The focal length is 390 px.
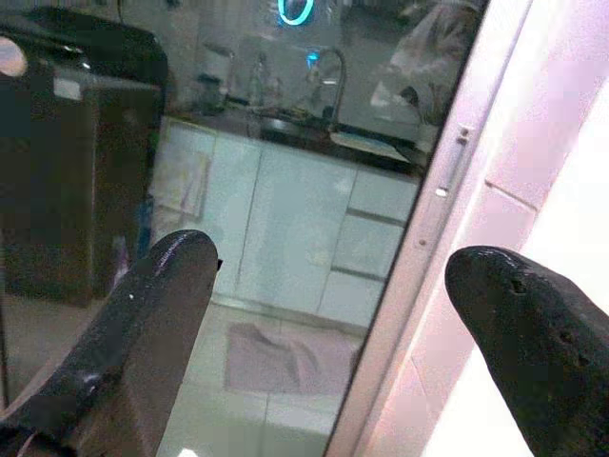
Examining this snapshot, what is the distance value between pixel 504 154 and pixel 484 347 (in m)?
0.38

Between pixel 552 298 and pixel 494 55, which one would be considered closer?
pixel 552 298

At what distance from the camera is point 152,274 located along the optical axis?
0.234 feet

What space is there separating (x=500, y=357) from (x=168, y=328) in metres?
0.07

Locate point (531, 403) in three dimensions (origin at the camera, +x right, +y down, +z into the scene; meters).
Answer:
(0.042, 0.033, 0.072)

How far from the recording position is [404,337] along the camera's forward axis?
53.2 cm

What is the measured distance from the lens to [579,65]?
0.34 m

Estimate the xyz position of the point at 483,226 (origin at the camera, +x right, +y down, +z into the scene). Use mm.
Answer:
(194, 1, 423)

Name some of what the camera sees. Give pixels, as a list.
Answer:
- sink tap (333, 77)

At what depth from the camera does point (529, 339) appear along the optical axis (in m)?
0.07

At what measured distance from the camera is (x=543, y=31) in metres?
0.38

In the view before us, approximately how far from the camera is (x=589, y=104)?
12.55 inches

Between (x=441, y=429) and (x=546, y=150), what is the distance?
31.7 cm

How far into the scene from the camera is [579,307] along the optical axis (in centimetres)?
6.7

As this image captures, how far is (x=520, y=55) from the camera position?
401 millimetres

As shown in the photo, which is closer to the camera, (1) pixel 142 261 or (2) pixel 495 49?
(1) pixel 142 261

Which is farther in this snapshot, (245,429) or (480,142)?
(245,429)
